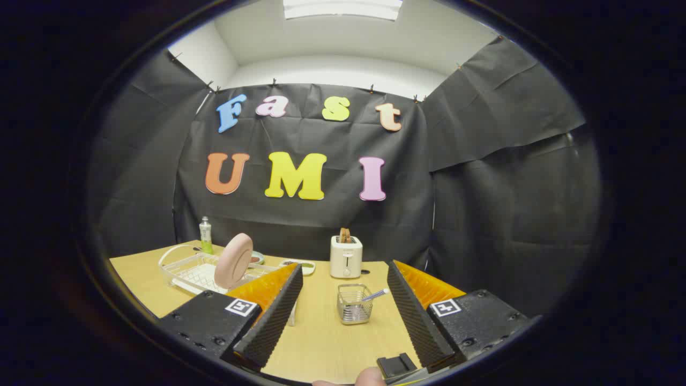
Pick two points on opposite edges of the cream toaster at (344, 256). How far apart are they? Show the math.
Physical span ≈ 11.8 cm
Endpoints: (330, 256), (362, 258)
Apparent span = √((362 - 330)² + (258 - 256)²) = 32 px
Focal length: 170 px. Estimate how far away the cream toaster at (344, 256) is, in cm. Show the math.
Distance from the camera = focal length · physical span / apparent span = 170 · 11.8 / 32 = 62.7 cm
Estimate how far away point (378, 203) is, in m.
0.962
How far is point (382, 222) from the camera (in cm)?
95.4
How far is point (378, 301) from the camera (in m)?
0.395
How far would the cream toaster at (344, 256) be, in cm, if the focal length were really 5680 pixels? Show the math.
Distance from the camera = focal length · physical span / apparent span = 5680 · 11.8 / 32 = 2094.5 cm
